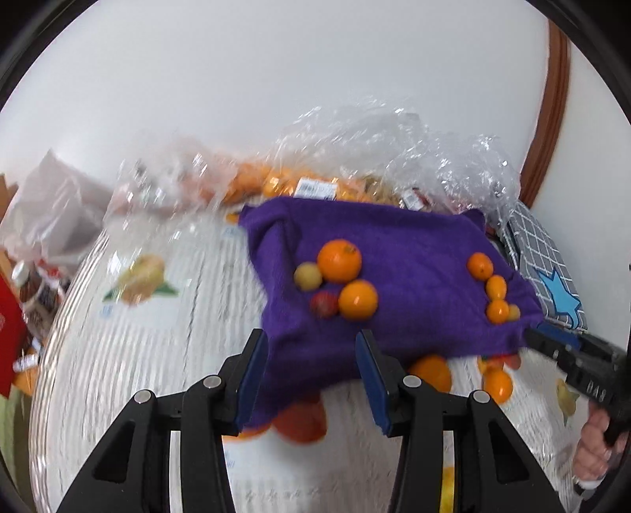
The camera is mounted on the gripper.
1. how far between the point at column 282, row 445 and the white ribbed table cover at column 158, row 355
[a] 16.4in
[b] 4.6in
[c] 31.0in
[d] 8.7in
[b]
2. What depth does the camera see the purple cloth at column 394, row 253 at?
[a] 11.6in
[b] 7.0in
[a]
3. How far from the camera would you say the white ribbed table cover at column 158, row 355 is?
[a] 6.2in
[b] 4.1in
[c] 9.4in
[a]
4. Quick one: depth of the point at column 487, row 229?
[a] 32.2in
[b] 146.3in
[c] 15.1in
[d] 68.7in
[c]
